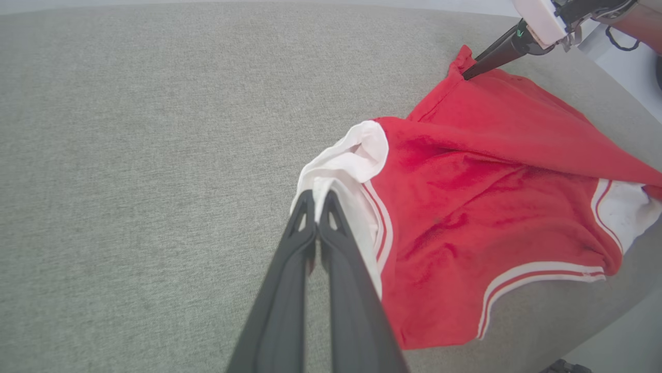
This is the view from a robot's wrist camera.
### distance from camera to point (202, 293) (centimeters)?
16.1 centimeters.

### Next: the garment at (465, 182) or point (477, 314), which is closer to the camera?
Point (477, 314).

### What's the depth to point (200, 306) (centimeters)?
15.8 centimeters.

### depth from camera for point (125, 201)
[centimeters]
17.7 centimeters.

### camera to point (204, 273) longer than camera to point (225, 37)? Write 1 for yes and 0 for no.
0

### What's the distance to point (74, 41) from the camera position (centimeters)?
25.7 centimeters.

